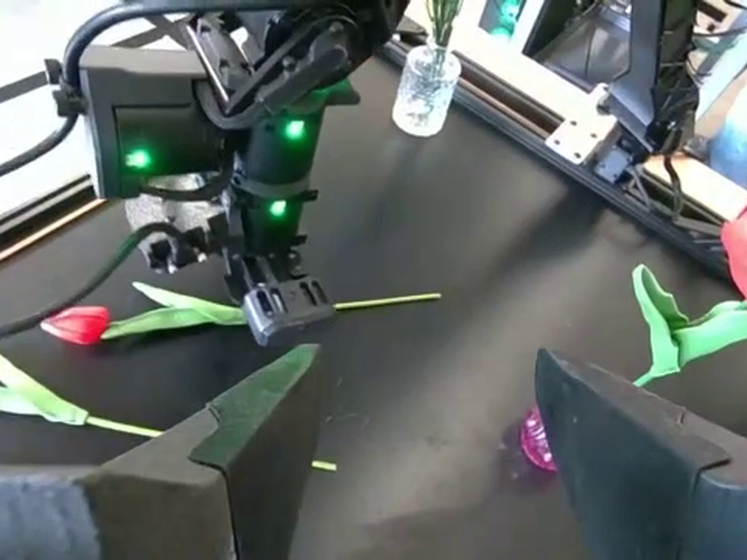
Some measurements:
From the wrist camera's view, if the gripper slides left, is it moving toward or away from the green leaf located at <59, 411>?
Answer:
toward
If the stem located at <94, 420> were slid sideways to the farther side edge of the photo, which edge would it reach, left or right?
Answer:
right
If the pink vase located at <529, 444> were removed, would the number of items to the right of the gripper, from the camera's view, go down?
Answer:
yes
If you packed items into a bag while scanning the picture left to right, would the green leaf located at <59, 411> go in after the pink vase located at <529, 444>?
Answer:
no
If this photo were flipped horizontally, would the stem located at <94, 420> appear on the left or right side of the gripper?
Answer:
right
